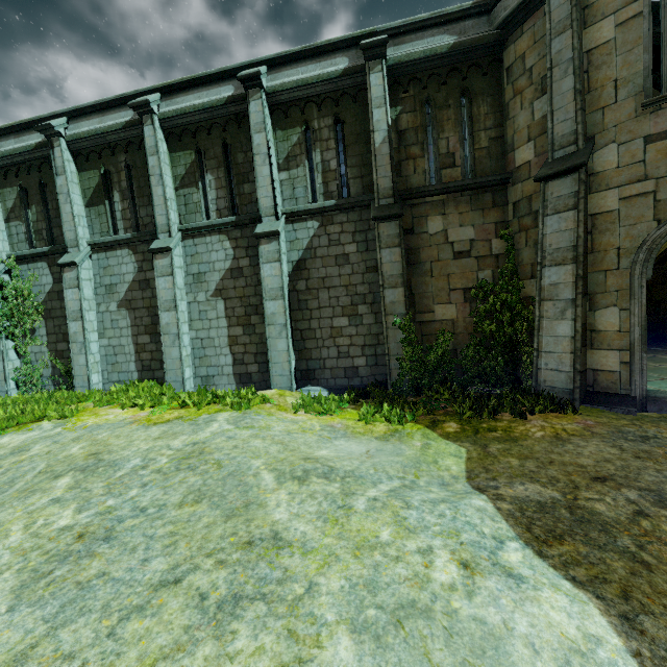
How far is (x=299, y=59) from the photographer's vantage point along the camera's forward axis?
997 centimetres

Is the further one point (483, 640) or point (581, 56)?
point (581, 56)

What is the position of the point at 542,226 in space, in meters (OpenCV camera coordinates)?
(4.92, -2.52, 7.86)

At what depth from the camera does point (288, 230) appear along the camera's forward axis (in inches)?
418

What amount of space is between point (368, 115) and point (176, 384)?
33.7 feet

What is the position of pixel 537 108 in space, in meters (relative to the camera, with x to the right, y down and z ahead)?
(5.06, -5.58, 8.29)

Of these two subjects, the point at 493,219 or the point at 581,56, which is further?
the point at 493,219

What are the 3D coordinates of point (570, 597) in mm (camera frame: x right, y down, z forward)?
(1918, 2137, 2697)

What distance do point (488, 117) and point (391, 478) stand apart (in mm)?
9896

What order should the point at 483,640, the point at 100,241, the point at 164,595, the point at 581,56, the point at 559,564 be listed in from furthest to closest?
1. the point at 100,241
2. the point at 581,56
3. the point at 559,564
4. the point at 164,595
5. the point at 483,640

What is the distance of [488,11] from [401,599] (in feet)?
42.2

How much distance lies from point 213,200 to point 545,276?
395 inches

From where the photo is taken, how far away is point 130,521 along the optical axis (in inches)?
159

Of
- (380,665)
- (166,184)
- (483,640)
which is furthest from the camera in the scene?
(166,184)

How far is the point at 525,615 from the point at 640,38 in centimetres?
1019

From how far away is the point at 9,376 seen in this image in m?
12.5

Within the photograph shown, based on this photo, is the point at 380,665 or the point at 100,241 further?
the point at 100,241

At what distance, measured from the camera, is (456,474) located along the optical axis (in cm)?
512

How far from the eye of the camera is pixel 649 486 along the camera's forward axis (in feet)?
14.5

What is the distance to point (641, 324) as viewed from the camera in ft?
22.9

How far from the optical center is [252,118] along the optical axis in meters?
10.1

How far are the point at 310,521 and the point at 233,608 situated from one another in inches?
45.2

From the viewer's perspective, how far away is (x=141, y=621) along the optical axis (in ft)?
8.80
